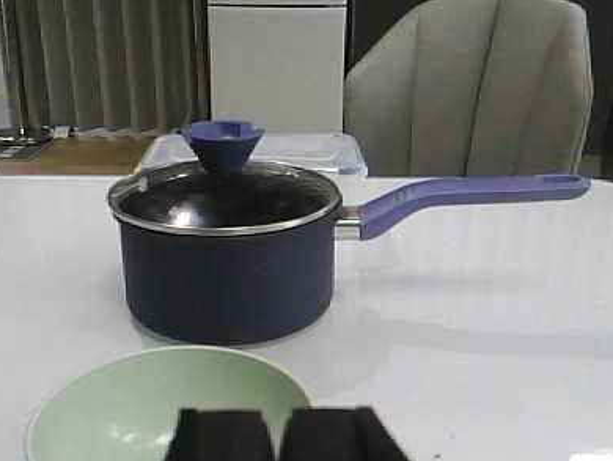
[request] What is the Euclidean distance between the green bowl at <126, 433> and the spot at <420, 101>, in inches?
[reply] 51.6 inches
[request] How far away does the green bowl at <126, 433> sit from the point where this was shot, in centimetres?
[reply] 42.7 centimetres
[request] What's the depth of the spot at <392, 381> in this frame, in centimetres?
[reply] 50.3 centimetres
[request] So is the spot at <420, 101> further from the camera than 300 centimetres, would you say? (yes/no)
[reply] No
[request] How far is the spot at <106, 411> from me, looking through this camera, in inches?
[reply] 16.4 inches
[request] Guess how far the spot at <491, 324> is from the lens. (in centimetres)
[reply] 58.3 centimetres
